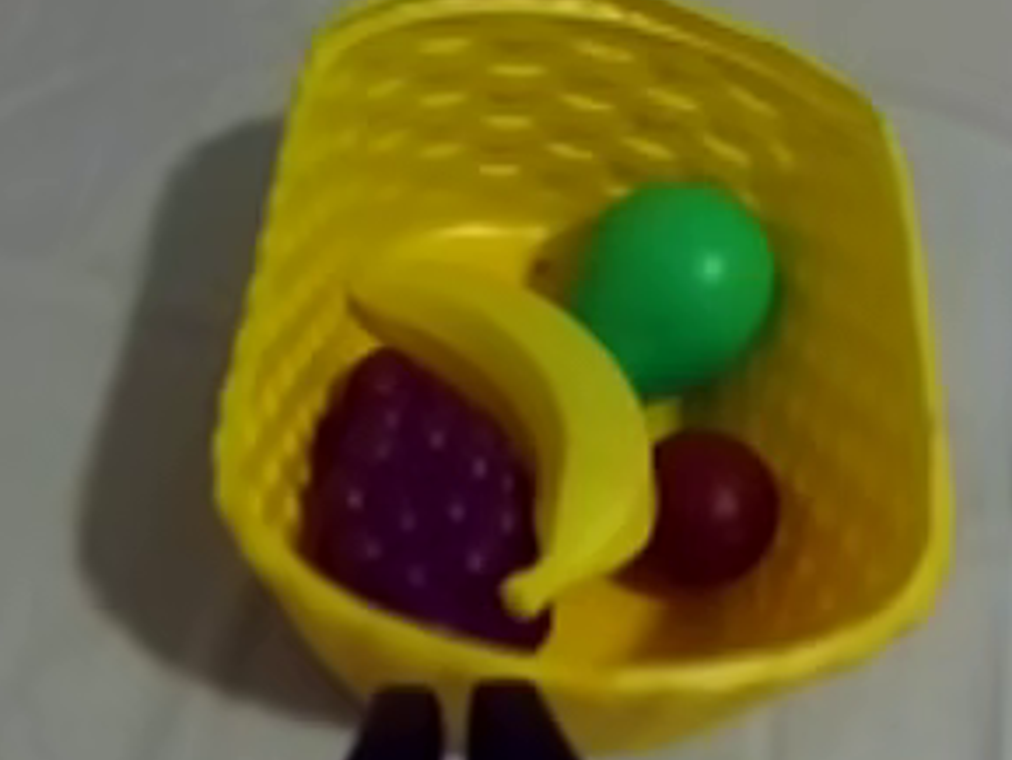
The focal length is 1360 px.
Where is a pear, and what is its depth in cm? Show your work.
Location: (674, 285)
Endpoints: (611, 204), (746, 360)
Apparent size = √((746 - 611)² + (360 - 204)²) = 206 px
Physical size ≈ 7.2 cm
Depth = focal length · physical size / apparent size = 1360 · 7.2 / 206 = 47.5 cm
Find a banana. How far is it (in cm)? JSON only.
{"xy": [548, 432], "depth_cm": 42.4}
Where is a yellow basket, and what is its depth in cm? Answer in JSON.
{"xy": [866, 239], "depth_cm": 42.9}
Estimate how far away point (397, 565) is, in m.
0.40
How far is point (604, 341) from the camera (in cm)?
46.3
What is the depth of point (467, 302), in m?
0.46
